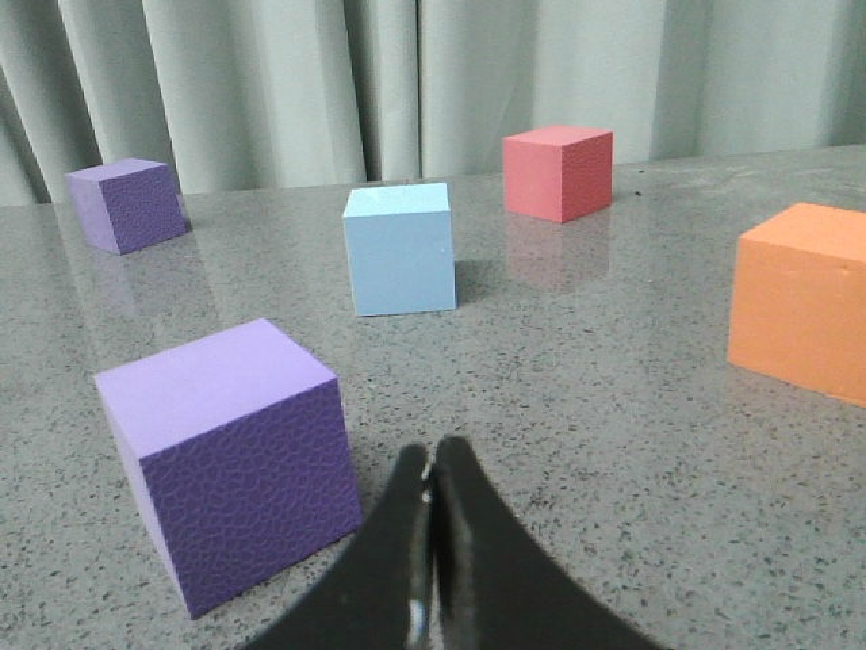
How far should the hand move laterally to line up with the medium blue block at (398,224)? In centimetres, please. 2.2 cm to the left
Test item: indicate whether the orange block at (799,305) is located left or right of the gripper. right
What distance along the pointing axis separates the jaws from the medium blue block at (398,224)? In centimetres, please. 26.4 cm
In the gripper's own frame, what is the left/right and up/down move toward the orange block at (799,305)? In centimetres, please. 14.8 cm to the right; 2.4 cm down
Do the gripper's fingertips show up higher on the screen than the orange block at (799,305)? no
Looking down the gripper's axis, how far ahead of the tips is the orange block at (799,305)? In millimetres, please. 162 mm
